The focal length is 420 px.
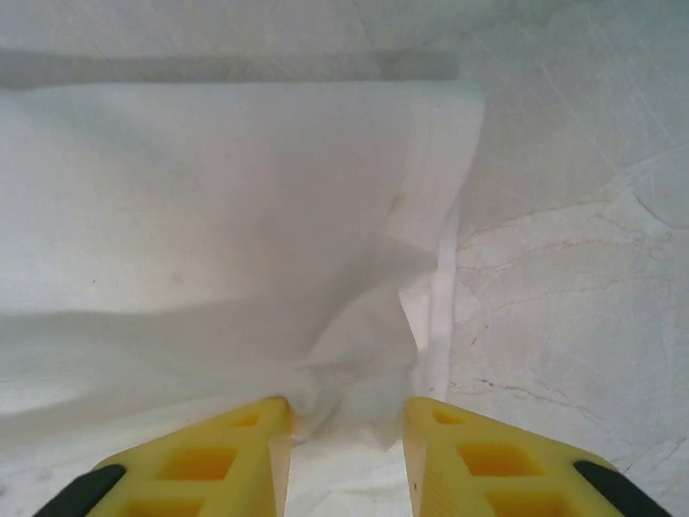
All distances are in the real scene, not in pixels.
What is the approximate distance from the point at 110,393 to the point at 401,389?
0.088 meters

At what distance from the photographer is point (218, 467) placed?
0.072m

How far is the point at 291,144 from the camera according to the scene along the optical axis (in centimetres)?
10.6

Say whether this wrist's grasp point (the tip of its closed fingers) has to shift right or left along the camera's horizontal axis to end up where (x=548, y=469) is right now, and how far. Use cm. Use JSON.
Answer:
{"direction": "right", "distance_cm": 2.9}

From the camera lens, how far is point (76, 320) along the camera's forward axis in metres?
0.106

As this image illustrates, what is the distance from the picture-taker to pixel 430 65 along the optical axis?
0.114 m

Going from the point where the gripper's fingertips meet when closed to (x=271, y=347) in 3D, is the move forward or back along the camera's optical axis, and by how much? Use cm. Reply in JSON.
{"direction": "forward", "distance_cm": 3.3}

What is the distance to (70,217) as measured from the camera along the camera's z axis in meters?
0.097

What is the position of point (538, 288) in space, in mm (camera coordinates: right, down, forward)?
(72, 10, 152)

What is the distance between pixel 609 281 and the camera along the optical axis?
16.2 cm

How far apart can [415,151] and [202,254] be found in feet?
0.208

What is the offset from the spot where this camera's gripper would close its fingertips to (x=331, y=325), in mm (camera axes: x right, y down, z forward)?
(-4, -15, 36)

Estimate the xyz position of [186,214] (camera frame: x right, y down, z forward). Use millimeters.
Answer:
(-38, -11, 105)

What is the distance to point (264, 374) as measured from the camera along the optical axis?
0.128 m

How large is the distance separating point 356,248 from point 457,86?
0.053 m

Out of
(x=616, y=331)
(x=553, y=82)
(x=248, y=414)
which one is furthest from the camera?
(x=616, y=331)

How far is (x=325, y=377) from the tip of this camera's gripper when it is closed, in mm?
40

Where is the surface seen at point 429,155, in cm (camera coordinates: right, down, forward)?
(2.5, -2.9, 11.9)

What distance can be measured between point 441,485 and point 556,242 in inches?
4.41

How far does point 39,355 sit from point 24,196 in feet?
0.133

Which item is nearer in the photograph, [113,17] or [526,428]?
[113,17]

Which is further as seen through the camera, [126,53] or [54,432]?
[54,432]

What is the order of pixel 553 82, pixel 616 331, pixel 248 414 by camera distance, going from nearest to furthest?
pixel 248 414 < pixel 553 82 < pixel 616 331

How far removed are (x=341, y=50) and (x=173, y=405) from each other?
109 millimetres

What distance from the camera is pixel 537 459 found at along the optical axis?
6.4cm

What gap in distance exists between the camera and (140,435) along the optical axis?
0.403 feet

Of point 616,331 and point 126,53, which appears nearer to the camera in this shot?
point 126,53
